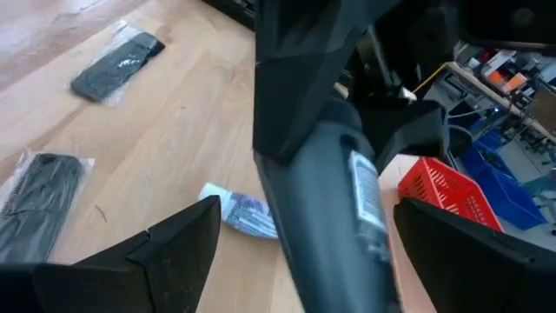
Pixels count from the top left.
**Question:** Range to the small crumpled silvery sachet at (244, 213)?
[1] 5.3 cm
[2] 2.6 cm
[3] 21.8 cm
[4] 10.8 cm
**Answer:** [3] 21.8 cm

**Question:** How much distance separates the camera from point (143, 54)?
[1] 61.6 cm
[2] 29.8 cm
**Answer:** [2] 29.8 cm

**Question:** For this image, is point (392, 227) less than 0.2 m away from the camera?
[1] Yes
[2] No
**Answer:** [2] No

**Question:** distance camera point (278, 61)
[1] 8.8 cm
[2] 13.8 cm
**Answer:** [1] 8.8 cm

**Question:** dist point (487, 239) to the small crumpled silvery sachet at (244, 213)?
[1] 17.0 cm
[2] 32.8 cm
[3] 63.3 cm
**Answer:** [1] 17.0 cm

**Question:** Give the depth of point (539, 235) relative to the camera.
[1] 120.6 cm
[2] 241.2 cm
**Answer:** [2] 241.2 cm

